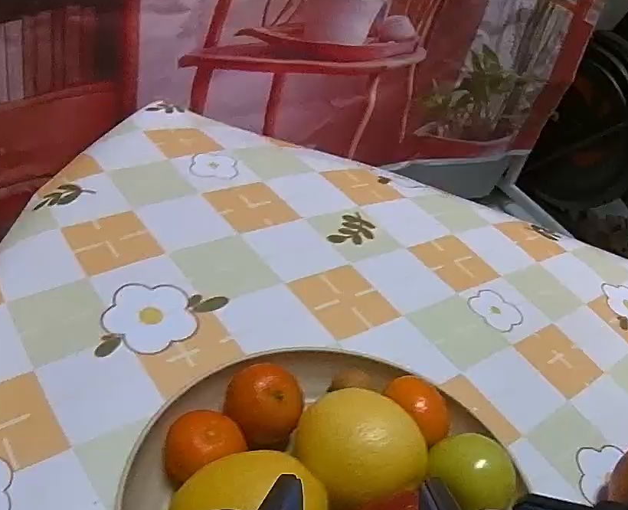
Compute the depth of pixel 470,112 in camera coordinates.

It's roughly 115.4cm from the lens.

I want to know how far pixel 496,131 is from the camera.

Roughly 124.7cm.

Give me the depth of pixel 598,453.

About 31.2cm.

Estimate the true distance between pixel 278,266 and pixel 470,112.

Looks like 90.4cm.

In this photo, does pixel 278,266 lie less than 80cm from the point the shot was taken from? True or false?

true

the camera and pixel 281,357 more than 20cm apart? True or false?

true

